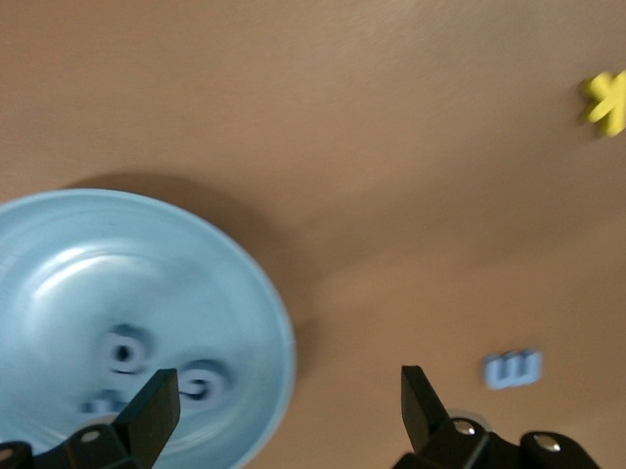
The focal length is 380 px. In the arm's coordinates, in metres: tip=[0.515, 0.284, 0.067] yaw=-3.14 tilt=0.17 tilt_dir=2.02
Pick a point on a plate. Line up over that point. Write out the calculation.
Plate: pixel (59, 294)
Where the gripper would land: (287, 301)
Gap right in the picture ≈ -0.130 m
Gap up in the picture ≈ 0.014 m
Picture right, in the arm's axes = (cos(yaw), sin(yaw)) = (cos(-3.14), sin(-3.14)) = (-1.000, -0.002)
Picture up, in the arm's axes = (-sin(yaw), cos(yaw)) = (0.002, -1.000)
Move = gap right × picture right + gap up × picture up = -0.130 × (-1.000, -0.002) + 0.014 × (0.002, -1.000) = (0.130, -0.014) m
Target = tip + move = (0.515, 0.284) + (0.130, -0.014) = (0.645, 0.270) m
Distance to move = √(0.130² + (-0.014)²) = 0.131 m
Lined up to begin with (within 0.02 m)? 0.131 ≥ 0.02, so no
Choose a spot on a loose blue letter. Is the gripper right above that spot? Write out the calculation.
Loose blue letter: pixel (511, 367)
Where the gripper would land: (287, 301)
Gap right in the picture ≈ 0.152 m
Gap up in the picture ≈ -0.057 m
Picture right, in the arm's axes = (cos(yaw), sin(yaw)) = (cos(-3.14), sin(-3.14)) = (-1.000, -0.002)
Picture up, in the arm's axes = (-sin(yaw), cos(yaw)) = (0.002, -1.000)
Move = gap right × picture right + gap up × picture up = 0.152 × (-1.000, -0.002) + (-0.057) × (0.002, -1.000) = (-0.152, 0.057) m
Target = tip + move = (0.515, 0.284) + (-0.152, 0.057) = (0.363, 0.341) m
Distance to move = √((-0.152)² + 0.057²) = 0.162 m
Lined up (within 0.02 m)? 0.162 ≥ 0.02, so no
